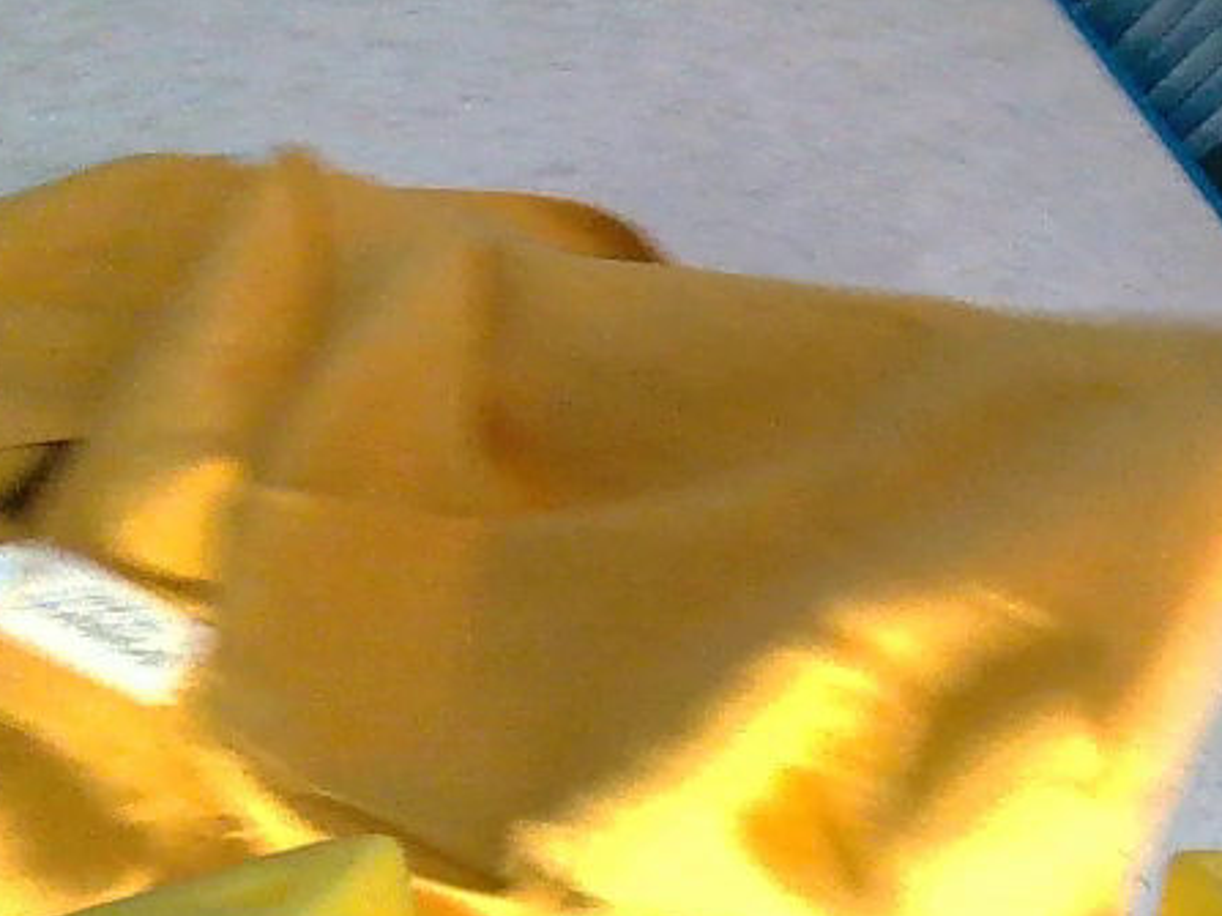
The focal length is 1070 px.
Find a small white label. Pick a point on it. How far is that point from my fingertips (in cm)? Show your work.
Where the fingertips would meet: at (782, 903), depth ~ 9.3 cm
Small white label: at (53, 602), depth ~ 19.2 cm
Forward = object depth - fingertip depth = 19.2 - 9.3 = 9.9 cm
Right of the fingertips ~ -13.1 cm
Down from the fingertips ~ -1.8 cm
Total distance = sqrt(forward**2 + right**2 + down**2) = sqrt(9.9**2 + (-13.1)**2 + (-1.8)**2) = 16.5 cm
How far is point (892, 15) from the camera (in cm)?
54.2
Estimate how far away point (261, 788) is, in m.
0.170
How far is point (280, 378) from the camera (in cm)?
22.4
